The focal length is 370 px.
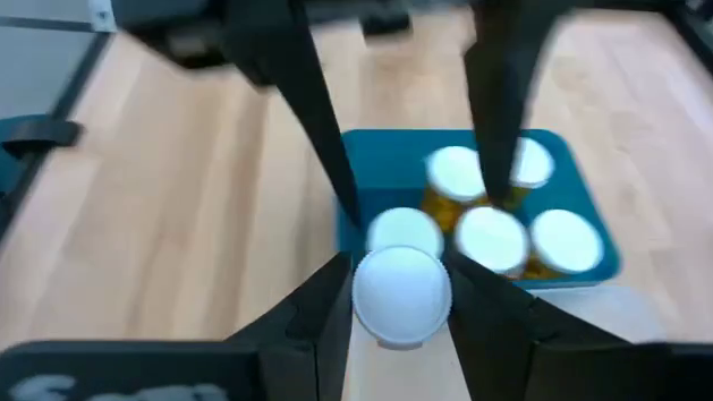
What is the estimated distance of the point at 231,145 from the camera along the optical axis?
0.34m

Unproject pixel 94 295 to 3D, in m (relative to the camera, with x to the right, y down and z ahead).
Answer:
(-0.190, 0.069, 0.265)

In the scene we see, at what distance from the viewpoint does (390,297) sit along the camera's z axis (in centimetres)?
9.1

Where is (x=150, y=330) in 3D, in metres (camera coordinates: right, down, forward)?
(-0.144, 0.091, 0.255)

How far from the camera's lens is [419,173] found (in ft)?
1.04

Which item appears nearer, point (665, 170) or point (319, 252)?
point (319, 252)

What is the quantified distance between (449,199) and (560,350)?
20.7cm

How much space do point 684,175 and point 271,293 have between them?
41.6 cm

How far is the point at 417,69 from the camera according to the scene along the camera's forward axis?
419 mm

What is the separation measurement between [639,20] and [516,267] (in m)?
0.50

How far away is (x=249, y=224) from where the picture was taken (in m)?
0.30

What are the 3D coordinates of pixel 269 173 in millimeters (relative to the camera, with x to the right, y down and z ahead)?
(-78, -24, 331)

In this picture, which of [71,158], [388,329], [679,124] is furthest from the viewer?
[679,124]

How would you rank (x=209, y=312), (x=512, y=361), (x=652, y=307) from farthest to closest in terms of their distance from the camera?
(x=652, y=307), (x=209, y=312), (x=512, y=361)

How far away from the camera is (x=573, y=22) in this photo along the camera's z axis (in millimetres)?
494

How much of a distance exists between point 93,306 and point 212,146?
15.9 centimetres

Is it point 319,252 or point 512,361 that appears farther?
point 319,252

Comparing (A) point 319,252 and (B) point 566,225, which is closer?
(B) point 566,225

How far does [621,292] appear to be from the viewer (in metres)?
0.29

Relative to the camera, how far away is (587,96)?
416 mm

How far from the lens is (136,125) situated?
1.147 ft

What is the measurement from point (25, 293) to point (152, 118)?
0.18 m

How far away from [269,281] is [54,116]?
0.27 meters
